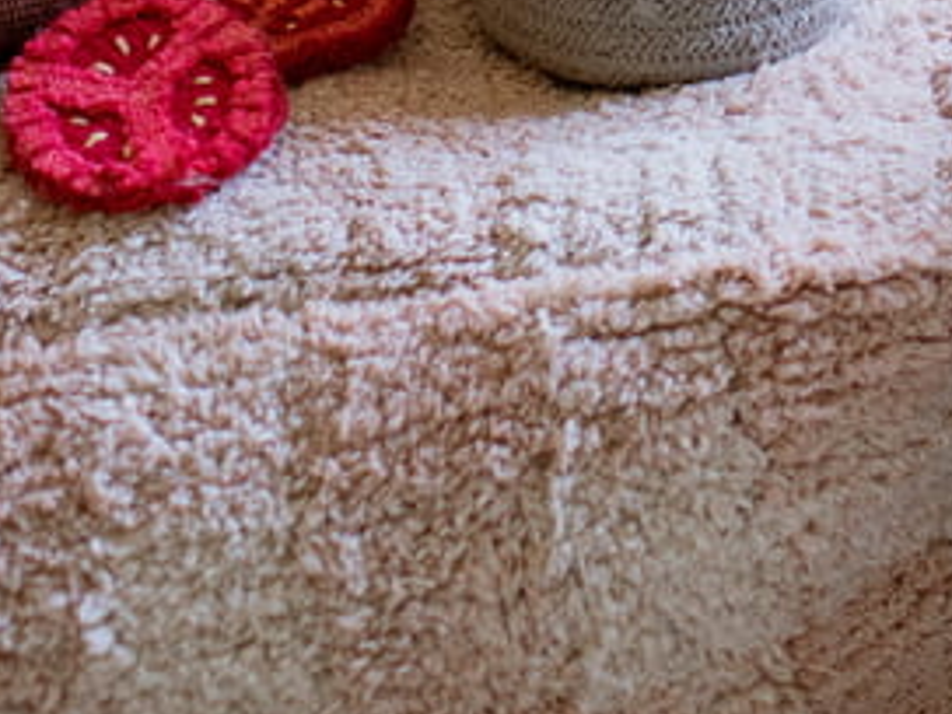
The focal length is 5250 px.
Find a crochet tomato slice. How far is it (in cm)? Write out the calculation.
Pixel: (141, 99)
Edge pixels: (5, 127), (278, 71)
Size in the image = √((278 − 5)² + (127 − 71)²) = 279 px
Real size ≈ 8.5 cm
Distance from the camera = focal length × real size ÷ size in the image = 5250 × 8.5 ÷ 279 = 159.9 cm
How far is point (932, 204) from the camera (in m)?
1.604
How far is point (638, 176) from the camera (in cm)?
160.5
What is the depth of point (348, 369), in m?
1.553
